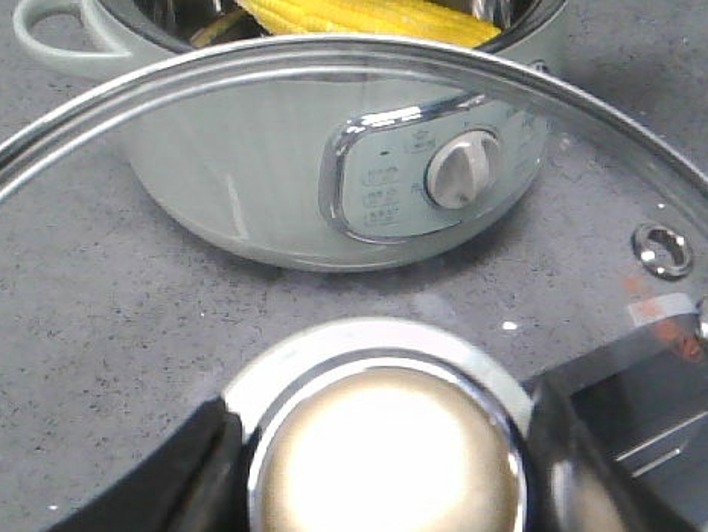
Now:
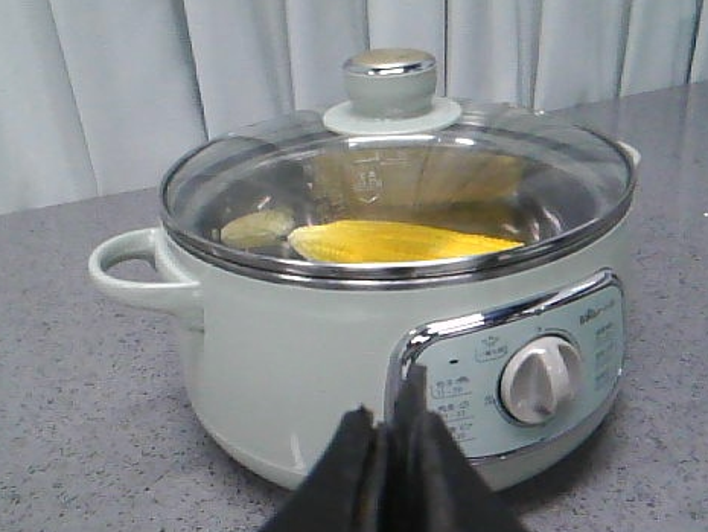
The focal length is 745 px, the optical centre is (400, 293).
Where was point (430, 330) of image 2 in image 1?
[364, 121]
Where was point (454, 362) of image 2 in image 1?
[385, 153]
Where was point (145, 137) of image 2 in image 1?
out of view
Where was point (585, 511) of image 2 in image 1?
[494, 278]
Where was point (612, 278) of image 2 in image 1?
[543, 70]
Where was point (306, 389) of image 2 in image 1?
[244, 169]
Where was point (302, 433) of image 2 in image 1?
[241, 207]
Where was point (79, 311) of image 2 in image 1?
[1, 48]
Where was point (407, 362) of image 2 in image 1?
[341, 149]
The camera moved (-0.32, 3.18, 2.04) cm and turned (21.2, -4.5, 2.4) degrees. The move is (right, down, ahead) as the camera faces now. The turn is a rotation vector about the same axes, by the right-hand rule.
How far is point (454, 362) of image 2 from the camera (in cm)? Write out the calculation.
Same point in image 1: (385, 153)
Lens distortion: small
With the camera's turn undone = (385, 153) rotated by (-21.2, 4.5, -2.4) degrees = (444, 431)
Parallax in y = 431 − 362 = 69 px
Pixels from centre = 431 − 293 = 138 px
Depth = (focal length × move down − pixels from centre × move ahead) / parallax = (745 × 3.18 − 138 × 2.04) / 69 = (2369.1 − 281.52) / 69 = 2087.58 / 69 = 30.3 cm
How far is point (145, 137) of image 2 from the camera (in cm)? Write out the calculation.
Same point in image 1: out of view, so can't triangulate
Depth ≈ 76.6 cm
